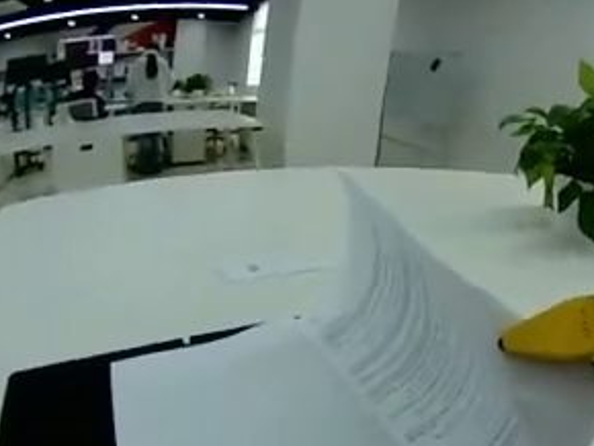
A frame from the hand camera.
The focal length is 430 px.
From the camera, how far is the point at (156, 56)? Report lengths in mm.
4140 mm
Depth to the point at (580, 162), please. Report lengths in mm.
720 mm
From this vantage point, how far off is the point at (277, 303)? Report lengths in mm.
464 mm
